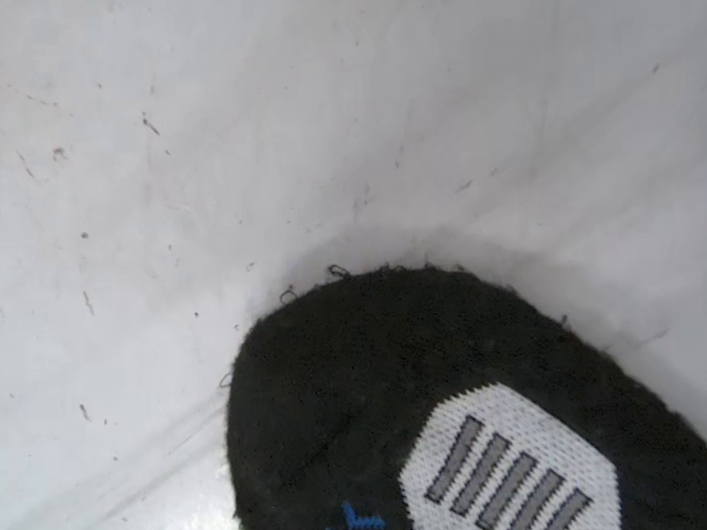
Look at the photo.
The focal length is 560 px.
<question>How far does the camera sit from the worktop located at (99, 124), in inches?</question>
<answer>Approx. 5.9 in.</answer>
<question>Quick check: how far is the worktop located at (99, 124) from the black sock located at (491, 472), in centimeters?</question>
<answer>Approx. 13.1 cm.</answer>
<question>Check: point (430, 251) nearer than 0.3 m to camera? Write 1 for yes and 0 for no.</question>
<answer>1</answer>
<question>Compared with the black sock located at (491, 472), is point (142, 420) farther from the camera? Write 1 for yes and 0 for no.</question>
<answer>1</answer>
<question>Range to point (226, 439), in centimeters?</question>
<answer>Approx. 14.6 cm.</answer>
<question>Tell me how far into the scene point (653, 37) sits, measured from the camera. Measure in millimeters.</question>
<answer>Approx. 123 mm.</answer>
